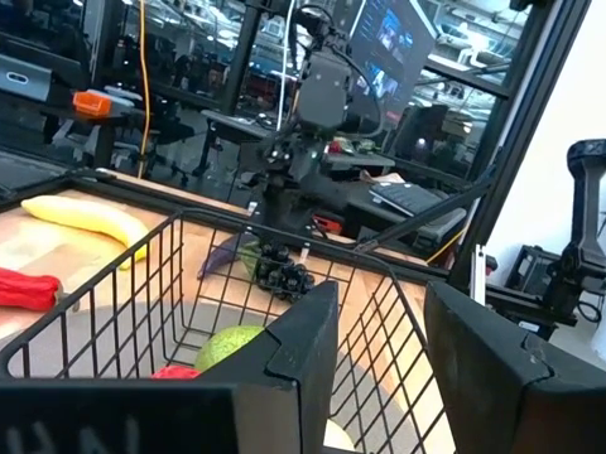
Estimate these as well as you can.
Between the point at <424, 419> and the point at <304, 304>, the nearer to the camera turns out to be the point at <304, 304>.
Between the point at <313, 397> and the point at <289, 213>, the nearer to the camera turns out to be the point at <313, 397>.
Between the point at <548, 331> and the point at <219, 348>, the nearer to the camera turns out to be the point at <219, 348>.
